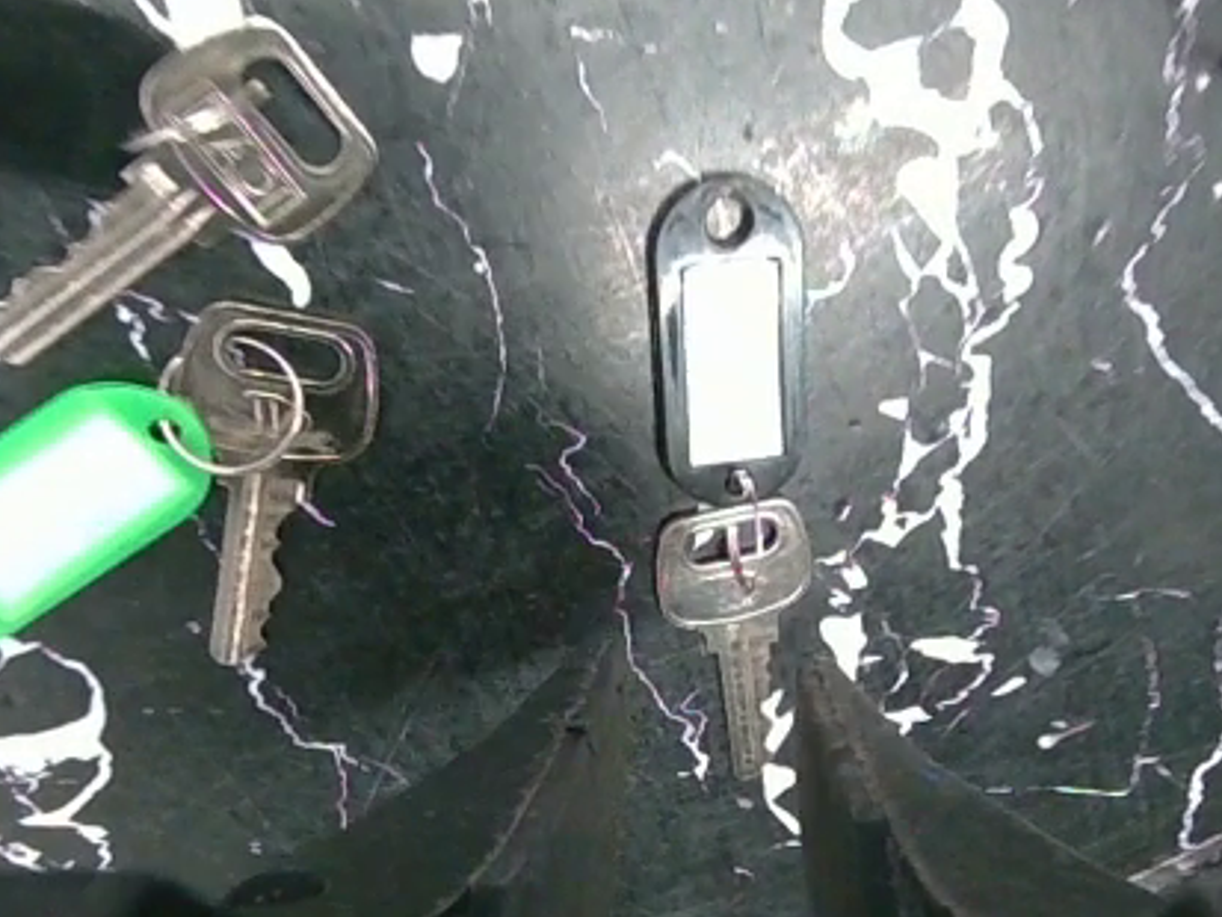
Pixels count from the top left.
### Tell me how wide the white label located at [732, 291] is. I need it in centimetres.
1.4 cm.

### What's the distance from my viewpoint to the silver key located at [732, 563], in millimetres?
184 mm.

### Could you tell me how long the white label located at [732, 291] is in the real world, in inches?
1.2 in.

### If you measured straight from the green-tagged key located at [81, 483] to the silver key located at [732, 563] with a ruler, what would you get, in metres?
0.092 m.

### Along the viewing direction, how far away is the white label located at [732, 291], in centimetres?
16.4 cm.

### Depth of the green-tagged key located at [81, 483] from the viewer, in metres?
0.148 m.

